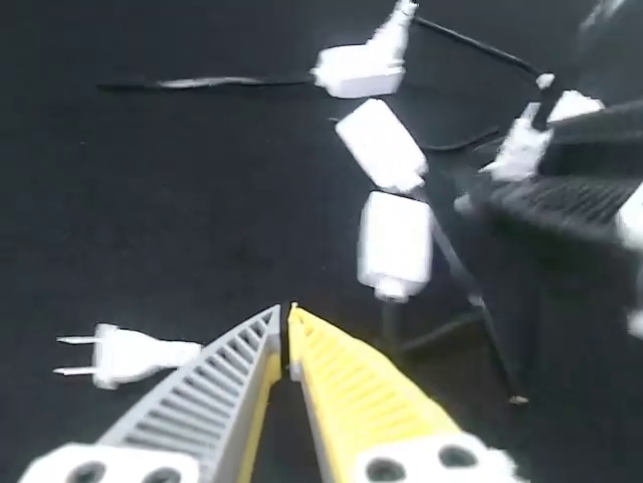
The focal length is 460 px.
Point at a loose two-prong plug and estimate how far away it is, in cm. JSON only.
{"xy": [122, 356], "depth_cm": 18.5}
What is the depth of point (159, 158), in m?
0.252
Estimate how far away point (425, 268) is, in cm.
22.2
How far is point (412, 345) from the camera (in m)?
0.221
